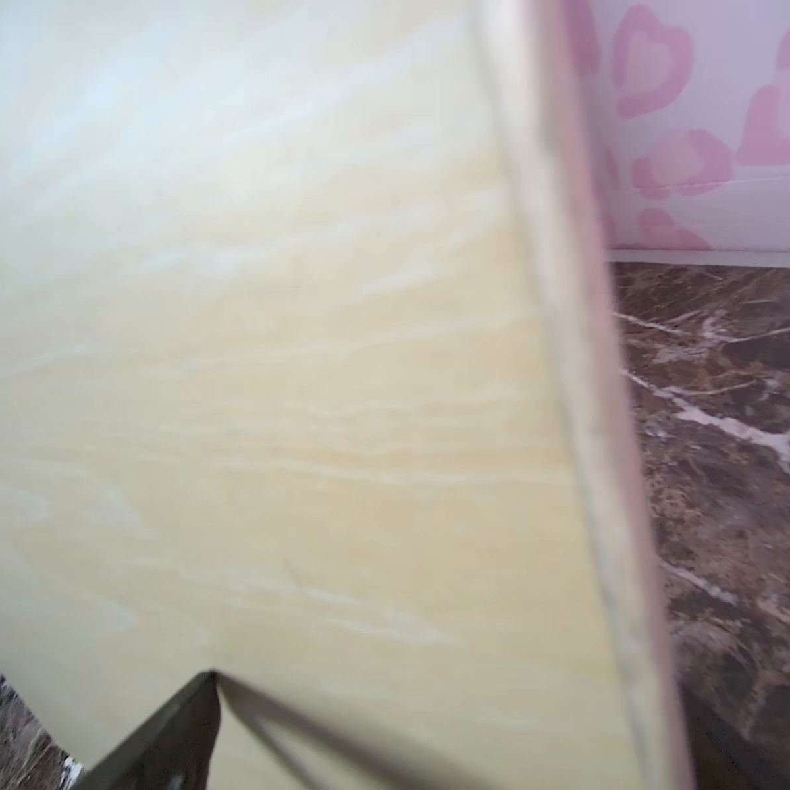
### Measure how far the pale plywood board located at (180, 390) is from the gripper's fingertips. A rough figure will do.
3 in

